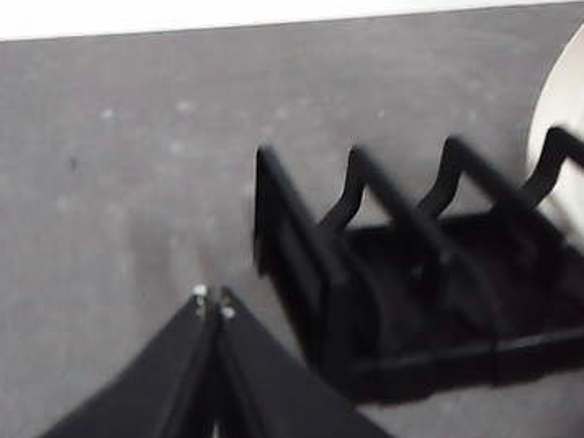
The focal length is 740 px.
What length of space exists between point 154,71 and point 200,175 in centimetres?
19.6

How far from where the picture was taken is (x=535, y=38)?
2.552ft

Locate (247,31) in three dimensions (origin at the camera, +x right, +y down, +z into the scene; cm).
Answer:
(-4.6, -19.8, 77.1)

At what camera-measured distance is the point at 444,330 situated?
0.370 metres

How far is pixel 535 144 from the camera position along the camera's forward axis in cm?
47.1

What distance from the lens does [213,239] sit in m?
0.453

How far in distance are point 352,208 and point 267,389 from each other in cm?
32.3

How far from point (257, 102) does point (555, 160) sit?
265mm

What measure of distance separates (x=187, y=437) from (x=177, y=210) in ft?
1.269

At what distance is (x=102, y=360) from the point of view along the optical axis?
14.26 inches

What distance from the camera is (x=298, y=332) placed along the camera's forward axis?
37.9 centimetres

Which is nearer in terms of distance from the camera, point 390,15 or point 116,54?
point 116,54

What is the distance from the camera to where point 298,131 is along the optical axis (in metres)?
0.582

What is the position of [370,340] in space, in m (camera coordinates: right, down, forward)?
(0.036, 0.056, 0.354)

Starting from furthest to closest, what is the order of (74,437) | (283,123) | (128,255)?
(283,123), (128,255), (74,437)

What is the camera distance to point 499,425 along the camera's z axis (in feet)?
1.141

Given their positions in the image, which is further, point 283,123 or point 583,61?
point 283,123

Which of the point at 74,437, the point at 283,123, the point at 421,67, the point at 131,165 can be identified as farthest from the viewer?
the point at 421,67

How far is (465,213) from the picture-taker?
17.88 inches

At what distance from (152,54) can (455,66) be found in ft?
0.943

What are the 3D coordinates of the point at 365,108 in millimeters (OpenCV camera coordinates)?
(61, -92, 622)

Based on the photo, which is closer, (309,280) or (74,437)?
(74,437)

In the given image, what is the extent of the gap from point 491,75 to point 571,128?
238 mm
